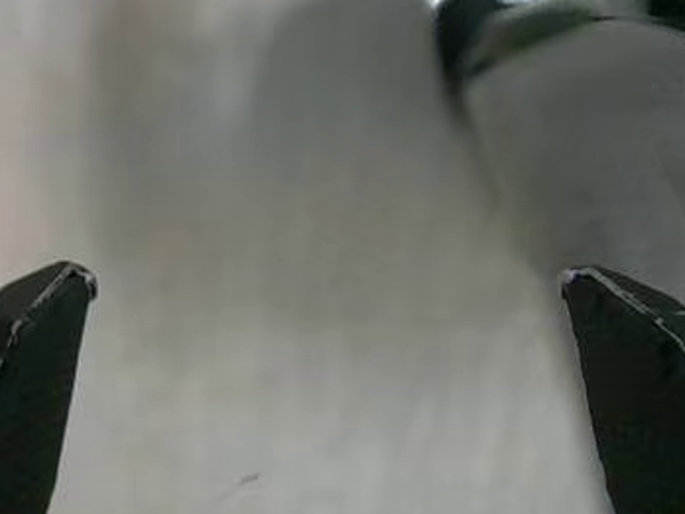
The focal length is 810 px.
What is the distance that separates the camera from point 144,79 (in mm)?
621

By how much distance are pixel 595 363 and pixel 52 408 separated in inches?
2.76

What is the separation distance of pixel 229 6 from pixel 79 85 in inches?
5.45

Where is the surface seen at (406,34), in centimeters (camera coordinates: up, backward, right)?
(17.4, -61.8, 4.9)

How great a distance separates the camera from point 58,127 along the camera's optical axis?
0.637 m

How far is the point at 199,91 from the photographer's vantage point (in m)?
0.626

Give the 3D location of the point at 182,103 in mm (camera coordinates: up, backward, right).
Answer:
(124, -630, -130)

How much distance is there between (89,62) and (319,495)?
0.462 metres

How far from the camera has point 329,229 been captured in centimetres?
68.5

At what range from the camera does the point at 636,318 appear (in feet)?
0.318

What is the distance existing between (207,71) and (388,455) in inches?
15.59

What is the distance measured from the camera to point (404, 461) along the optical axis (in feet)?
2.543

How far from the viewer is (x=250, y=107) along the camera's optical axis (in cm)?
63.2

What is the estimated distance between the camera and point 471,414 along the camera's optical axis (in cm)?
74.6

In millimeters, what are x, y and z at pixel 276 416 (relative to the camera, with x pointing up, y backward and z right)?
(-149, -769, -64)

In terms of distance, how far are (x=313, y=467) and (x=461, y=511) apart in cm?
14.4

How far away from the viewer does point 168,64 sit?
617 millimetres
